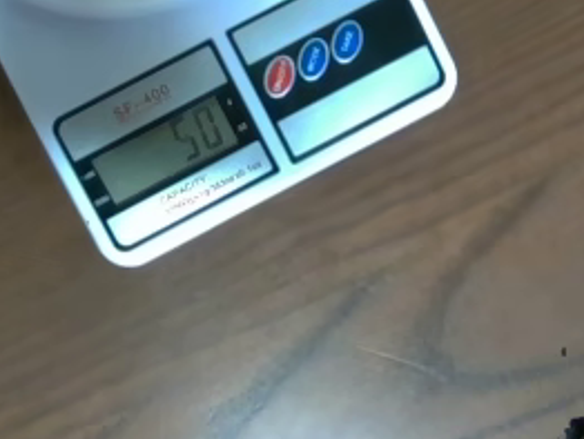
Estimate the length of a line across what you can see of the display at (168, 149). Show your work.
Real size ≈ 5.0 cm
Edge pixels: (104, 181), (225, 121)
Size in the image = sqrt((225 - 104)^2 + (181 - 121)^2) = 135 px
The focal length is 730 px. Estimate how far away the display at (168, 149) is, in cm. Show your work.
Depth = focal length * real size / size in the image = 730 * 5.0 / 135 = 27.0 cm
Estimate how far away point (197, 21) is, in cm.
26.8
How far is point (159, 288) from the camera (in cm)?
28.4
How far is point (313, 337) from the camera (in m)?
0.283
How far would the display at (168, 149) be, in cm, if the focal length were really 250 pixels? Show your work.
Depth = focal length * real size / size in the image = 250 * 5.0 / 135 = 9.3 cm
